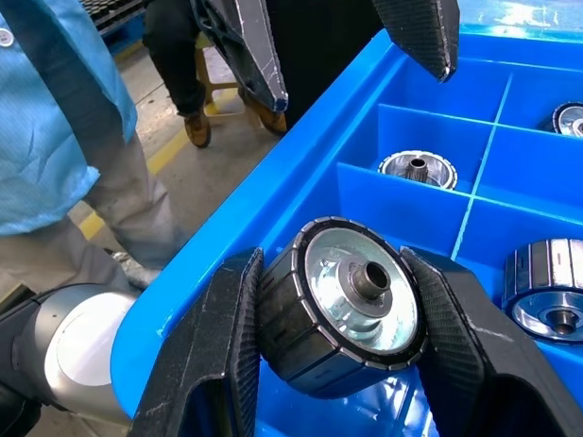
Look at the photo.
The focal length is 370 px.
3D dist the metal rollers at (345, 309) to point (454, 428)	1 inch
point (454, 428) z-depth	3 inches
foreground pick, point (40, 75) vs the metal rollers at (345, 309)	the metal rollers at (345, 309)
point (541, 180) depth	7 inches
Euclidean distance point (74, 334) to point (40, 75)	15 inches
